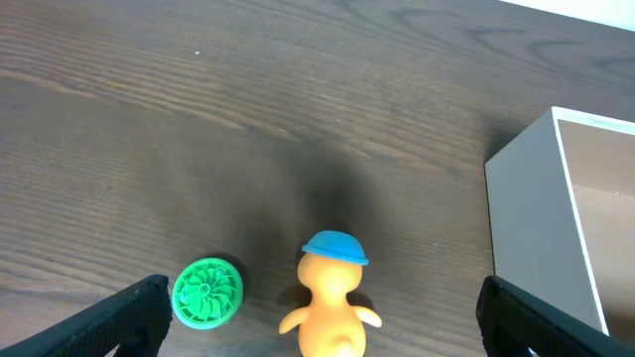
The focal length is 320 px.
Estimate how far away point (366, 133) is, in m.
0.36
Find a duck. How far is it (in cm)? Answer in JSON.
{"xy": [331, 336], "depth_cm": 21.9}
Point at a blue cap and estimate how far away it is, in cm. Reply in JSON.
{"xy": [333, 244], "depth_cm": 25.0}
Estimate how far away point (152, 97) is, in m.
0.35
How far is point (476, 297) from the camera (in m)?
0.29
